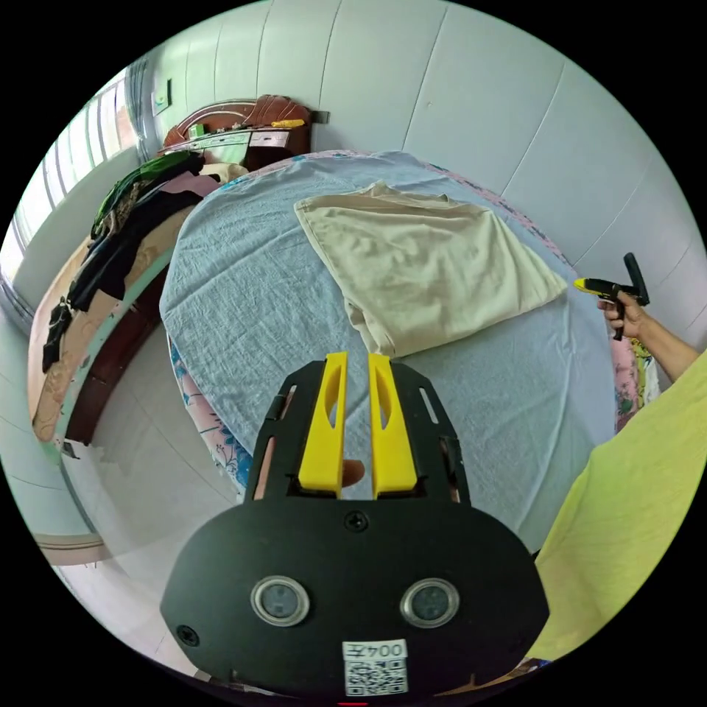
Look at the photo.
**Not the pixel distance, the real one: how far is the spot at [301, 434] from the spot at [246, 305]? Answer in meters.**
I'd say 0.267 m.

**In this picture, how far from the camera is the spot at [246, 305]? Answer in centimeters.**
About 27.4 cm.

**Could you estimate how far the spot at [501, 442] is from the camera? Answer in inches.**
Around 9.5 in.

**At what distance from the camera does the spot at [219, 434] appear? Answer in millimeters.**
Somewhere near 201 mm.

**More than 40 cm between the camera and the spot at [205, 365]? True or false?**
false

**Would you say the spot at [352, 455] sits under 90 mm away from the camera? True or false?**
false

